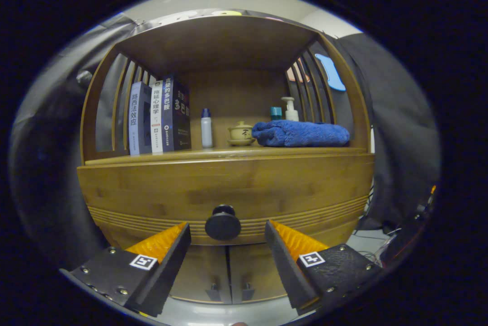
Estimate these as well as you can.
<question>Is the breadth of the round black knob smaller than 1in? (Y/N)</question>
<answer>N</answer>
<question>Compare the depth of the countertop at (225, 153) and the small white bottle at (206, 128); which is closer to the camera?</question>
<answer>the countertop</answer>
<question>From where this photo was taken, how far away is the folded blue towel in inches?</question>
<answer>8.5in</answer>
<question>The round black knob or the pump bottle at (290, 109): which one is nearer the camera?</question>
<answer>the round black knob</answer>
